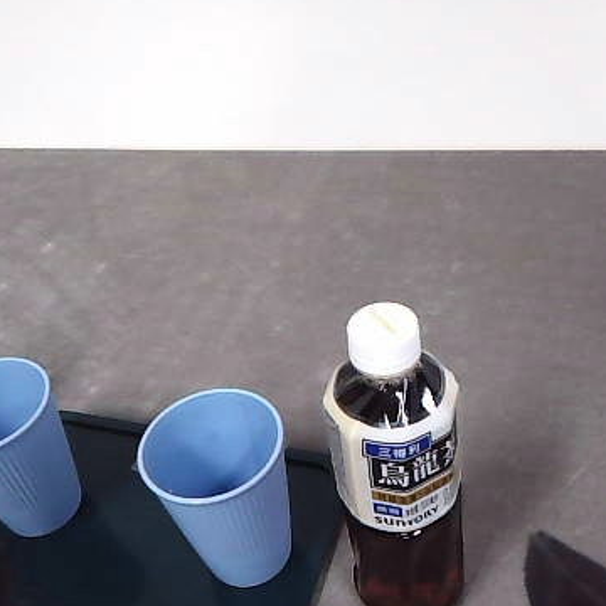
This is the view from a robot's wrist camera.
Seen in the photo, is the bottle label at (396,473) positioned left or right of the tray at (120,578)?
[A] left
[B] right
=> B
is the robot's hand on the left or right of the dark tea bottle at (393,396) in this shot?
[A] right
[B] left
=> B
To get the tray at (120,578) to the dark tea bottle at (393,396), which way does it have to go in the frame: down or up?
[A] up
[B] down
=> A
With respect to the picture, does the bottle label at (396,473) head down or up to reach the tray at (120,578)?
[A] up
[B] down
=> B
